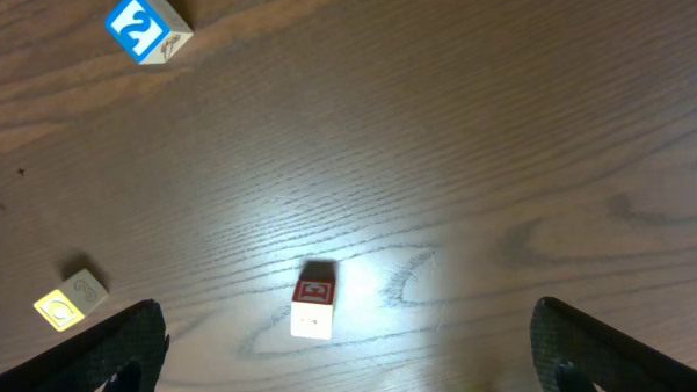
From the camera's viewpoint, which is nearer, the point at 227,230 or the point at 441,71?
the point at 441,71

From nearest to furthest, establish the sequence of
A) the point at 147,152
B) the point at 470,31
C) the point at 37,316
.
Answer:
the point at 470,31, the point at 147,152, the point at 37,316

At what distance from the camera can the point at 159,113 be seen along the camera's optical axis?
0.838 feet

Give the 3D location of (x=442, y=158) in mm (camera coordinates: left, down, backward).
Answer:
(-64, -26, -256)

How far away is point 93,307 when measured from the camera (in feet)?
0.965

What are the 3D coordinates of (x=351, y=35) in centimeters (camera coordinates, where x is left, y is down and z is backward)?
(-0.2, -10.0, -23.2)

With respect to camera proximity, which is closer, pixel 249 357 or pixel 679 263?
pixel 679 263

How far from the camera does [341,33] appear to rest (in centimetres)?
23.2

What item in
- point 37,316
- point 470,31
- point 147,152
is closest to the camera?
point 470,31

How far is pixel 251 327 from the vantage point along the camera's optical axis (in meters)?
0.316

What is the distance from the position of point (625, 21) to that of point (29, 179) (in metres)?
0.420

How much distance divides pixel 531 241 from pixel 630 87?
0.383 ft

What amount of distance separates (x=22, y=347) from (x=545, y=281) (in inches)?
17.95

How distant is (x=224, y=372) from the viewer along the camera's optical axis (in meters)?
0.336

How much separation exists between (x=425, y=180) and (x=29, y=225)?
12.22 inches

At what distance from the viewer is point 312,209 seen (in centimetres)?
27.5

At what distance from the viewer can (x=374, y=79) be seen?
24.1cm

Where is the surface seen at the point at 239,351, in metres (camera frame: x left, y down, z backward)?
(0.095, 0.136, -0.327)

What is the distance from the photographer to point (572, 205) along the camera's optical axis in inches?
10.37

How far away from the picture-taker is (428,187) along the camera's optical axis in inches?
10.41

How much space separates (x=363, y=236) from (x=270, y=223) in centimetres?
7.0

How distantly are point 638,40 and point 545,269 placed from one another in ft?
0.529

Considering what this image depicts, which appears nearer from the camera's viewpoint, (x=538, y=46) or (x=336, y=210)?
(x=538, y=46)
